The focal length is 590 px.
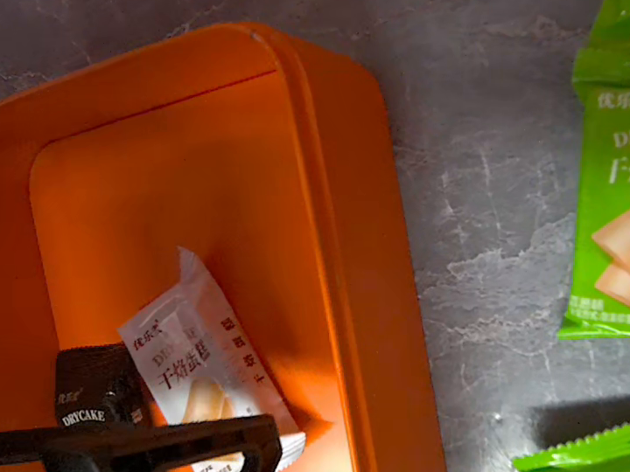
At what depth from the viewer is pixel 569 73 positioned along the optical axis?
0.18m

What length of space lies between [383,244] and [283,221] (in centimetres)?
5.5

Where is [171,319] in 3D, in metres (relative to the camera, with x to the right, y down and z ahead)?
(-0.054, 0.032, 0.251)

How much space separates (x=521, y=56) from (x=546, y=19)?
13mm

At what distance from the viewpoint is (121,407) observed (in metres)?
0.27

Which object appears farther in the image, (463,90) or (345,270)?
(463,90)

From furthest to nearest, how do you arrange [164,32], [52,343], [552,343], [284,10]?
[52,343], [164,32], [284,10], [552,343]

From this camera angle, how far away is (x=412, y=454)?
0.619 feet

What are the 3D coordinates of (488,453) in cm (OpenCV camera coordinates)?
(6.3, 7.3, 20.2)

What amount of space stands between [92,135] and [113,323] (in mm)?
79

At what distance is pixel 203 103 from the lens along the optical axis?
0.820 ft

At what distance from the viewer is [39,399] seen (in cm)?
29.4

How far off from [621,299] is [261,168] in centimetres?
14.1

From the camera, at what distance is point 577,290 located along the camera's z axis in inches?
6.63

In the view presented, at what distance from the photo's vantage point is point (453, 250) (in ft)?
0.67

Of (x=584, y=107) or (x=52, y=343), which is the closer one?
(x=584, y=107)

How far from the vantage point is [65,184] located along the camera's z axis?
295 mm

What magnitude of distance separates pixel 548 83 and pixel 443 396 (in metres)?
0.11

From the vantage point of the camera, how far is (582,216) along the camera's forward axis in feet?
0.54

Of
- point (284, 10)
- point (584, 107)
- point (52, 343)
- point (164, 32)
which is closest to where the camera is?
point (584, 107)

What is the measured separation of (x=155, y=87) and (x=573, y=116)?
5.75 inches

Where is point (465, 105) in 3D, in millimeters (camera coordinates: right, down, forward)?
(53, -41, 196)

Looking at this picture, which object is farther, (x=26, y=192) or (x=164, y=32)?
(x=26, y=192)
